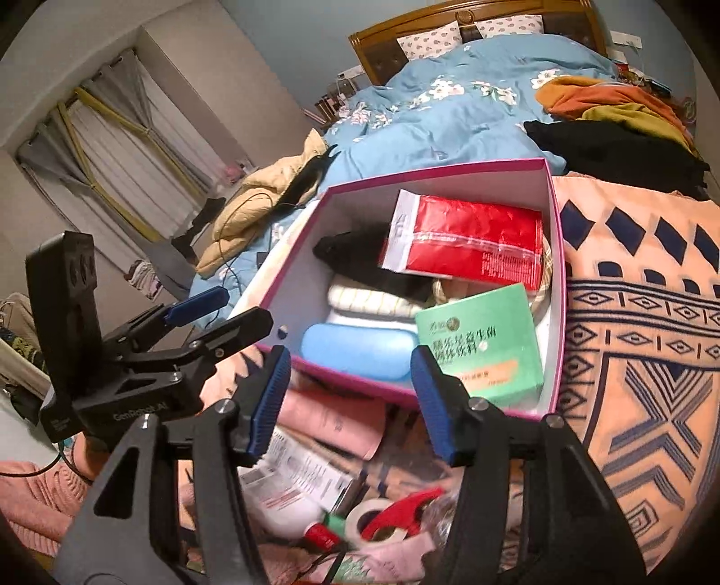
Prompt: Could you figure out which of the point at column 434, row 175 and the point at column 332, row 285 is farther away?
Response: The point at column 332, row 285

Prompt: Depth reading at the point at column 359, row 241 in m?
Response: 0.353 metres

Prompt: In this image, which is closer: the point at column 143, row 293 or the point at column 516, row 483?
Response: The point at column 516, row 483

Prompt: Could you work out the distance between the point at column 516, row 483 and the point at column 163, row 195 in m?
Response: 2.678 metres

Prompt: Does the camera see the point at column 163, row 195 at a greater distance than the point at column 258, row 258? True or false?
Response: True

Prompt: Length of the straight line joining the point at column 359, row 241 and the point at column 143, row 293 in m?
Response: 2.047 metres

